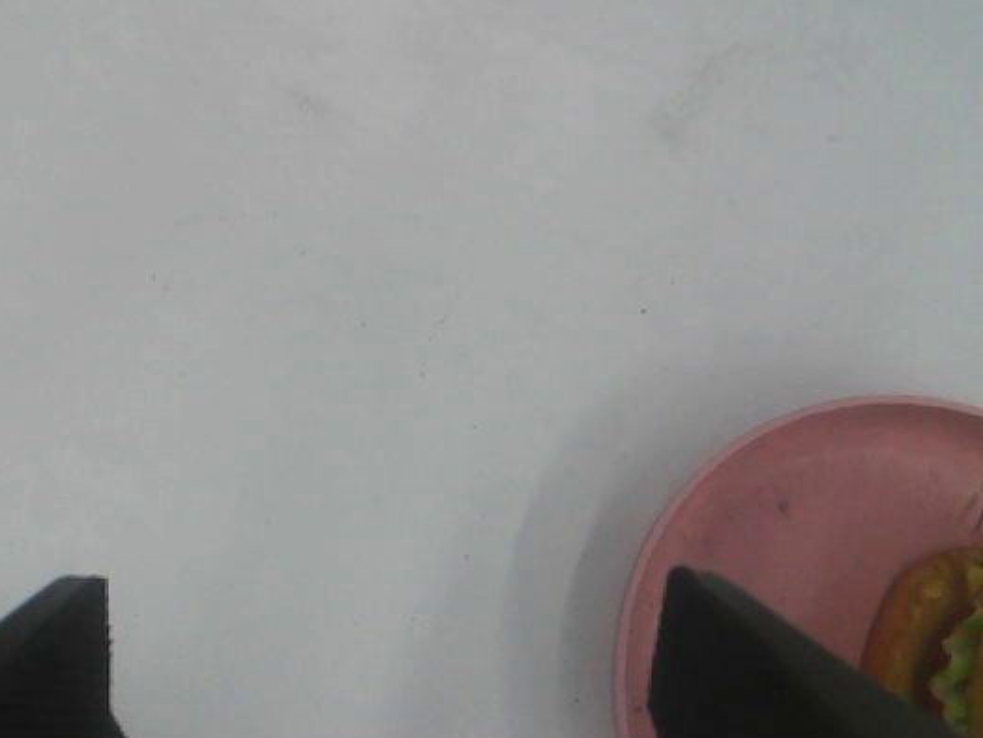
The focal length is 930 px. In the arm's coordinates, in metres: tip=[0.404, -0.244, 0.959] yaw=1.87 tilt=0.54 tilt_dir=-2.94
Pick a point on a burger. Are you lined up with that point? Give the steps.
Burger: pixel (944, 639)
Going straight down, the gripper lands at: (330, 594)
Gap right in the picture ≈ 0.181 m
Gap up in the picture ≈ -0.011 m
Picture right, in the arm's axes = (cos(yaw), sin(yaw)) = (cos(1.87), sin(1.87)) = (-0.295, 0.956)
Picture up, in the arm's axes = (-sin(yaw), cos(yaw)) = (-0.956, -0.295)
Move = gap right · picture right + gap up · picture up = 0.181 · (-0.295, 0.956) + (-0.011) · (-0.956, -0.295) = (-0.043, 0.176) m
New position = tip + move = (0.404, -0.244) + (-0.043, 0.176) = (0.361, -0.068) m
Length of the move = √((-0.043)² + 0.176²) = 0.181 m
Lined up (within 0.02 m)? 0.181 ≥ 0.02, so no
